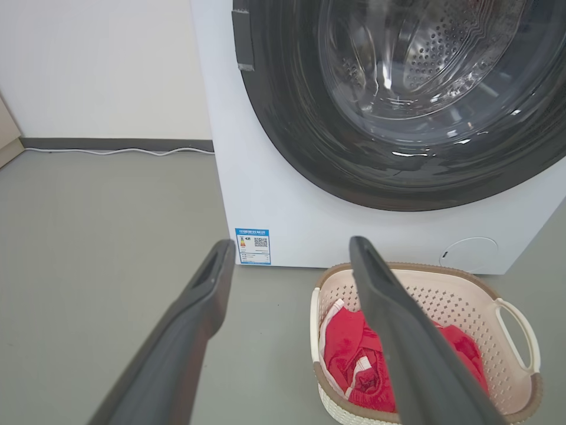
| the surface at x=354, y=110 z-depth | 46.5 centimetres |
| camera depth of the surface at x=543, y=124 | 40.5 centimetres |
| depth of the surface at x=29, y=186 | 86.3 centimetres |
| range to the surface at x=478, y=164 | 46.1 centimetres |
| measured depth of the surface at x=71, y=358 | 50.6 centimetres |
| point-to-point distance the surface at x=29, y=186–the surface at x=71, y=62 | 43.2 centimetres |
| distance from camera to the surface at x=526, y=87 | 41.6 centimetres |
